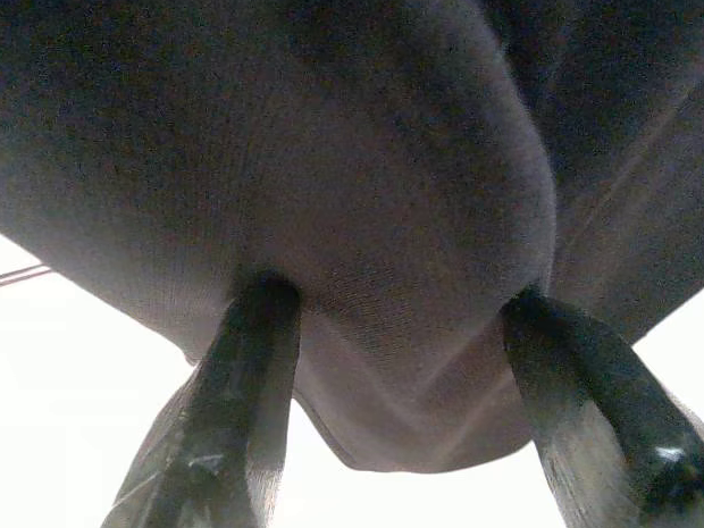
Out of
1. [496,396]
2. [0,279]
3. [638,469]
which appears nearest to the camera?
[638,469]

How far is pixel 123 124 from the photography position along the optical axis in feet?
0.208

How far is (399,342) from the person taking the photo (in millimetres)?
96

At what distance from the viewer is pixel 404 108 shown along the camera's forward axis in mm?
60

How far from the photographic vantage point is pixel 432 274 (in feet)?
0.262

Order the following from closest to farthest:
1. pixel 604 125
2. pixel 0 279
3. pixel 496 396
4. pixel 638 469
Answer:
1. pixel 638 469
2. pixel 604 125
3. pixel 496 396
4. pixel 0 279

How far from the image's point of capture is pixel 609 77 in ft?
0.233

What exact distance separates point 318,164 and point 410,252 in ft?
0.071

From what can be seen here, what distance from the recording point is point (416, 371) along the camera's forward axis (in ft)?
0.341

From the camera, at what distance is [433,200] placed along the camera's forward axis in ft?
0.225

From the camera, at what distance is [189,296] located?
3.78 inches

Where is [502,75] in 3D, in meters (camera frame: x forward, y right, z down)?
(0.061, 0.020, -0.025)

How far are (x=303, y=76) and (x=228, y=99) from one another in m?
0.011

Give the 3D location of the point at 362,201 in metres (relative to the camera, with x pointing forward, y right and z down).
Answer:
(0.071, 0.002, -0.010)

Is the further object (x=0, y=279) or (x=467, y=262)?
(x=0, y=279)

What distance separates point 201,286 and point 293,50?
0.172ft

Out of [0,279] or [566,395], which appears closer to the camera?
[566,395]

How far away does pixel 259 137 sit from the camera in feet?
0.216

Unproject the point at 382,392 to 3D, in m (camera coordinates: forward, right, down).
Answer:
(0.119, 0.008, 0.033)

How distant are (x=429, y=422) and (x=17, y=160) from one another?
11.4cm

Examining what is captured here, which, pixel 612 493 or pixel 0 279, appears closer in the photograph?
pixel 612 493

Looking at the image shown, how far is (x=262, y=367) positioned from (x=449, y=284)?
3.5 cm

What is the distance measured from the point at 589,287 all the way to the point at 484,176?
0.217 ft
